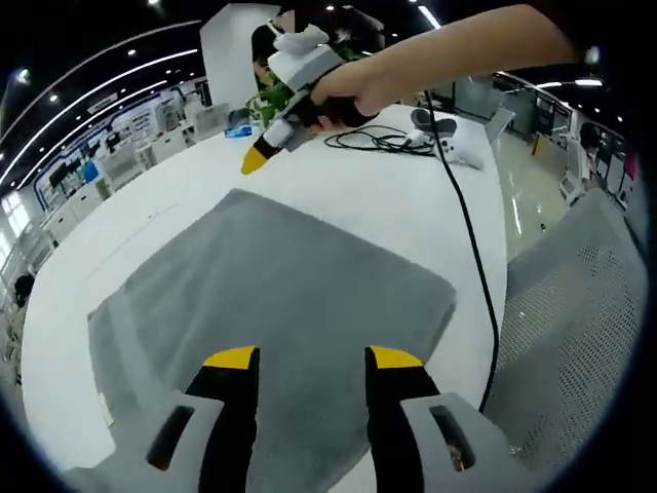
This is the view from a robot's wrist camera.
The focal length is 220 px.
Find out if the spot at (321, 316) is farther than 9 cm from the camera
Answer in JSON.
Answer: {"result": true}
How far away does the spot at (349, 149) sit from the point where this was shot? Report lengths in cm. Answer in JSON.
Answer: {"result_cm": 49.9}
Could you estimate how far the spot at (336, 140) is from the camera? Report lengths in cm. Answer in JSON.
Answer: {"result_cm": 55.3}
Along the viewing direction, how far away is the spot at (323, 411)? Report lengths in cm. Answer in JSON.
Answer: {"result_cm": 12.9}
